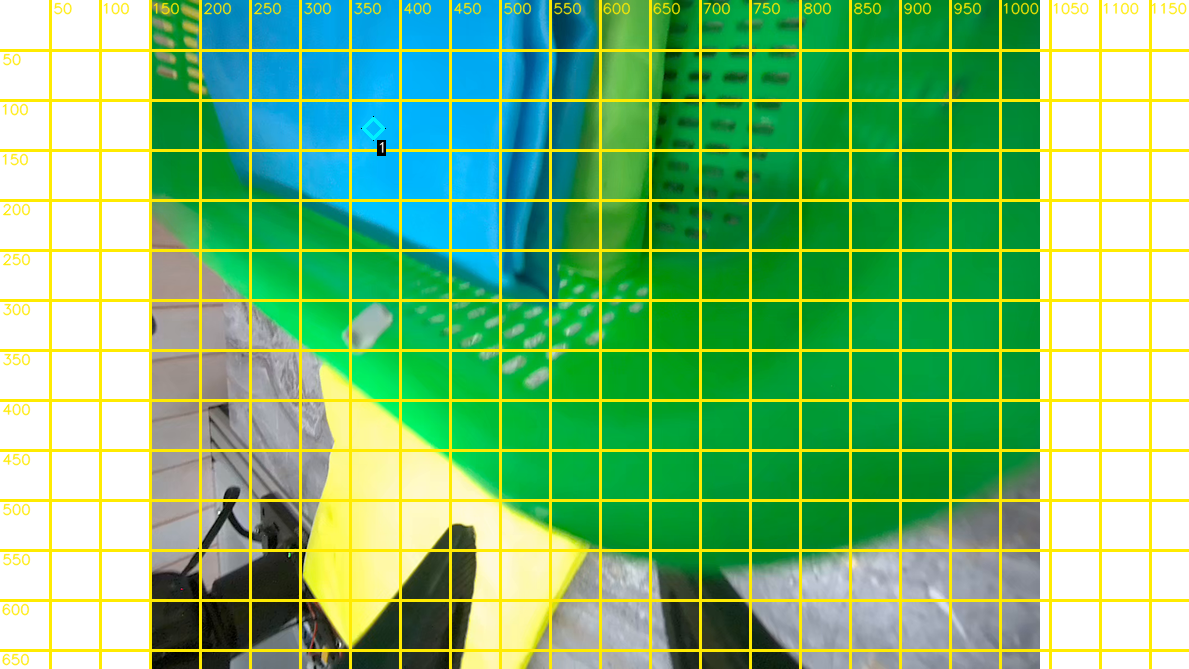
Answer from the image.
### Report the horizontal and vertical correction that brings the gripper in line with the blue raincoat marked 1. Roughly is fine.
Depth aside, aligning with the blue raincoat marked 1 needs a move of 65mm left and 89mm up.

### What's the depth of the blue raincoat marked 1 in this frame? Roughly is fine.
The distance between the camera and the blue raincoat marked 1 comes out to 118mm.

